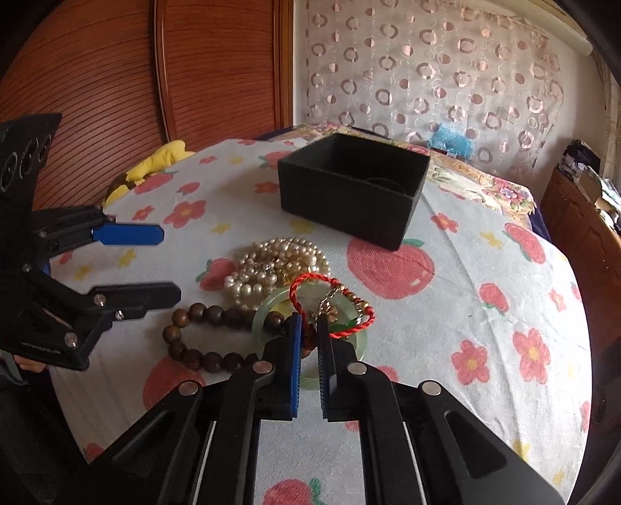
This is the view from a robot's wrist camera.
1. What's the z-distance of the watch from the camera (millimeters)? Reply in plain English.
I don't see any watch in this image.
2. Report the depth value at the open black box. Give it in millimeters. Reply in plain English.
The depth is 186mm.
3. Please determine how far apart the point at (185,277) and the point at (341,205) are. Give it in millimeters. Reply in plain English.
That's roughly 147mm.
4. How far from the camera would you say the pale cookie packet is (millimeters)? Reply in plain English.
I can't see the pale cookie packet here.
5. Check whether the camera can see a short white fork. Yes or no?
No
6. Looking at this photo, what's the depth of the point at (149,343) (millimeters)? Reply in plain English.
139mm or so.
